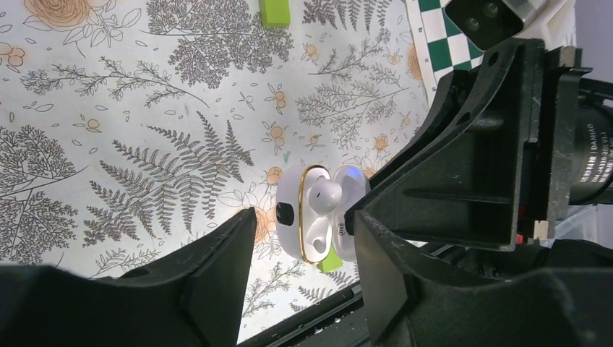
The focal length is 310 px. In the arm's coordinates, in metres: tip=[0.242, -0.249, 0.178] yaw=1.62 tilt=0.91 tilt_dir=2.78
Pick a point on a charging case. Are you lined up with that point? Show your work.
Charging case: at (309, 231)
Spot straight below the gripper: (289, 210)
Error right in the picture ≈ 0.009 m
Error up in the picture ≈ -0.010 m
Picture right, in the arm's axes = (cos(yaw), sin(yaw)) = (cos(1.62), sin(1.62)) = (-0.049, 0.999)
Picture up, in the arm's axes = (-sin(yaw), cos(yaw)) = (-0.999, -0.049)
Move = error right · picture right + error up · picture up = 0.009 · (-0.049, 0.999) + (-0.010) · (-0.999, -0.049) = (0.010, 0.009) m
Goal = tip + move = (0.242, -0.249) + (0.010, 0.009) = (0.252, -0.240) m
Length of the move = √(0.010² + 0.009²) = 0.013 m
Lined up (within 0.02 m)? 0.013 < 0.02, so yes
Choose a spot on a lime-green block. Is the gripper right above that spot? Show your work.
Lime-green block: at (330, 267)
Spot straight below the gripper: (289, 210)
Error right in the picture ≈ 0.110 m
Error up in the picture ≈ -0.094 m
Picture right, in the arm's axes = (cos(yaw), sin(yaw)) = (cos(1.62), sin(1.62)) = (-0.049, 0.999)
Picture up, in the arm's axes = (-sin(yaw), cos(yaw)) = (-0.999, -0.049)
Move = error right · picture right + error up · picture up = 0.110 · (-0.049, 0.999) + (-0.094) · (-0.999, -0.049) = (0.089, 0.114) m
Goal = tip + move = (0.242, -0.249) + (0.089, 0.114) = (0.331, -0.135) m
Length of the move = √(0.089² + 0.114²) = 0.145 m
Lined up (within 0.02 m)? 0.145 ≥ 0.02, so no
